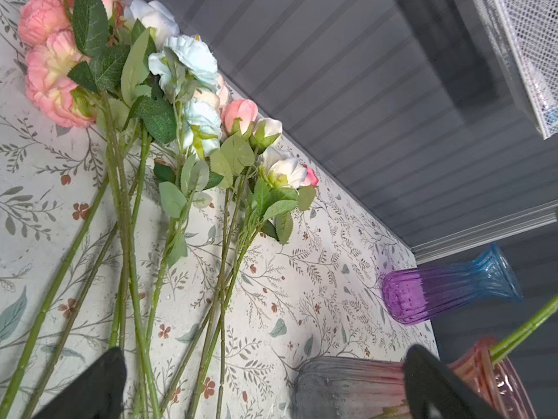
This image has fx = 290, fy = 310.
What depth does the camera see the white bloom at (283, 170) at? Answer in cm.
43.1 cm

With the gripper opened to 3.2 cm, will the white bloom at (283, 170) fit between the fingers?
no

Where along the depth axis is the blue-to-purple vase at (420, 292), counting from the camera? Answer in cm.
57.4 cm

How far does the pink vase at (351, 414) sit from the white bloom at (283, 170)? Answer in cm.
28.5 cm

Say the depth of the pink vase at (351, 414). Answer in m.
0.293 m

